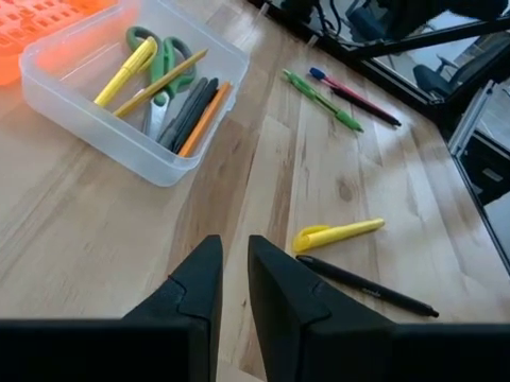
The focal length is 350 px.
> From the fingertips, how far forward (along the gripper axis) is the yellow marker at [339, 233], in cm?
17.6 cm
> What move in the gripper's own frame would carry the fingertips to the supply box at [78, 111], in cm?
9.4 cm to the left, 3.0 cm up and 12.9 cm forward
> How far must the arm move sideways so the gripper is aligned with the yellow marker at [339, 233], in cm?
10.5 cm to the right
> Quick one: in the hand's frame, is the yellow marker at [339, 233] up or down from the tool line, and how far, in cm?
8.1 cm down
